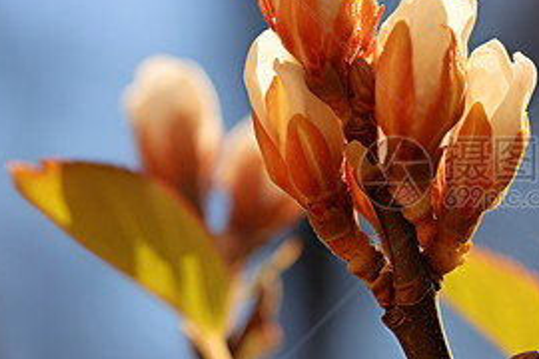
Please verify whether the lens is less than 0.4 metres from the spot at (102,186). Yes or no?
yes
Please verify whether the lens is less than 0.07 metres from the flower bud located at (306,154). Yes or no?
no
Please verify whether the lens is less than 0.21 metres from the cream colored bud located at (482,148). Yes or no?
yes
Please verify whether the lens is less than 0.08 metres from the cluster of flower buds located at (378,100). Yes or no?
no
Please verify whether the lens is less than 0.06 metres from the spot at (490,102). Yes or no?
no
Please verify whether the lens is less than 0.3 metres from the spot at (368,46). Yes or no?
yes
